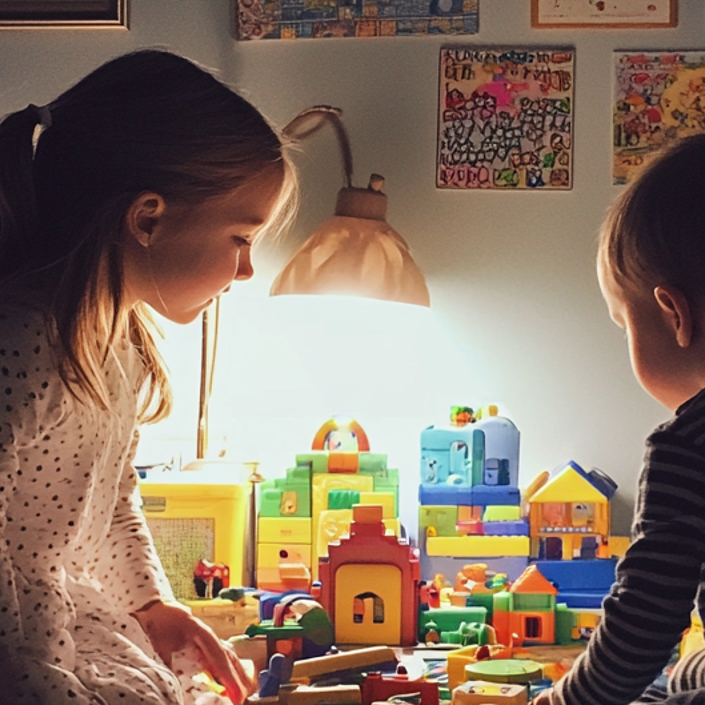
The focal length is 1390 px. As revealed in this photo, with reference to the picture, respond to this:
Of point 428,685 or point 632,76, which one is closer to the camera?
point 428,685

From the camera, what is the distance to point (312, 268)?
6.36ft

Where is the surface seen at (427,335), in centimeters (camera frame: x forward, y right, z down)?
(212, 11, -3)

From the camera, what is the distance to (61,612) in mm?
1081

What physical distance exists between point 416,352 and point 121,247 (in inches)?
41.8

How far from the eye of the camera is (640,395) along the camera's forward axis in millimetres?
2100

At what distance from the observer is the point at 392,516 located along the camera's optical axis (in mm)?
1886

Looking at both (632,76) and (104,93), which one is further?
(632,76)

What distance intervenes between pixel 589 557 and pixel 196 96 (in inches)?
37.3

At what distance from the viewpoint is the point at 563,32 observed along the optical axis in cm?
210

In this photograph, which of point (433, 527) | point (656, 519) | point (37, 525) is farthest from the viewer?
point (433, 527)

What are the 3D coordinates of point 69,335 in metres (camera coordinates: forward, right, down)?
(1.03, -0.21, -0.01)

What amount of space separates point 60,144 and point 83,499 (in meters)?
0.29

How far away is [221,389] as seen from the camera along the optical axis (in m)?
2.14

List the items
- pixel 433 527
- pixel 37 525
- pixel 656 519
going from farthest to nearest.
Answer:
pixel 433 527 → pixel 37 525 → pixel 656 519

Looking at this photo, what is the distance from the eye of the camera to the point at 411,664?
4.90 ft

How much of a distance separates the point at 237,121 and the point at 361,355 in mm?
1027

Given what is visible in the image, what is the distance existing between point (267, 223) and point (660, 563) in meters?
0.47

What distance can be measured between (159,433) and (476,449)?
506 millimetres

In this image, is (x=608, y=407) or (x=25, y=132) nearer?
(x=25, y=132)

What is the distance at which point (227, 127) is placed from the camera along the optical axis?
1.12 metres

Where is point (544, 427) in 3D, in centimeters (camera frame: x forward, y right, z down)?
(211, 29, 11)

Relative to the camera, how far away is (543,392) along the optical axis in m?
2.11
